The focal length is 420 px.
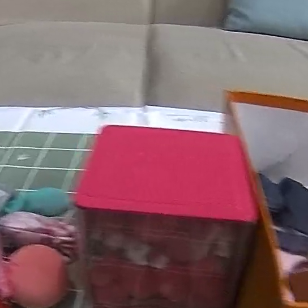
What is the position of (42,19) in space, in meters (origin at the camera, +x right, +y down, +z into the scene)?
(-0.337, -0.437, 1.269)

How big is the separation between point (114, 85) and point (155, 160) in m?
0.50

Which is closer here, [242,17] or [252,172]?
[252,172]

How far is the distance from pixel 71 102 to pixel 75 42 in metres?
0.32

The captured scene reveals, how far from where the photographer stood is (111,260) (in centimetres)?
29.1

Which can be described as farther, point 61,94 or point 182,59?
point 182,59

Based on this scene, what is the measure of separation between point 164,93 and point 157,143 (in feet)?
1.46

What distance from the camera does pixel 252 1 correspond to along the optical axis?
1115mm

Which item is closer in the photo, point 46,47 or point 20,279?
point 20,279

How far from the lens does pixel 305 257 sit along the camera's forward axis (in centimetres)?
37.0

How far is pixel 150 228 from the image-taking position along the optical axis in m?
0.28

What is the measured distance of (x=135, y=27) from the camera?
115.8cm

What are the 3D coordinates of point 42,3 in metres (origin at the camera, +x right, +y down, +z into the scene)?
(-0.335, -0.489, 1.254)

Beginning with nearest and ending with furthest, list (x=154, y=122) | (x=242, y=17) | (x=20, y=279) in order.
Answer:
1. (x=20, y=279)
2. (x=154, y=122)
3. (x=242, y=17)

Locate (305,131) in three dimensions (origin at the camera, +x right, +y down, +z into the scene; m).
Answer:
(0.171, -0.030, 0.463)

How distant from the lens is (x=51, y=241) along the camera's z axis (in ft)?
1.18

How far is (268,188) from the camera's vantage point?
1.490 ft

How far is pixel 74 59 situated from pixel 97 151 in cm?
60.5

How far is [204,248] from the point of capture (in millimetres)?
280

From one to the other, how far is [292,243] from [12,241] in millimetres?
253

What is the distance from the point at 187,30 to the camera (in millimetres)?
1089

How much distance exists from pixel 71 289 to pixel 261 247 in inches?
6.88

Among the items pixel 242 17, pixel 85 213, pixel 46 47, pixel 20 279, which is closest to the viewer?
pixel 85 213
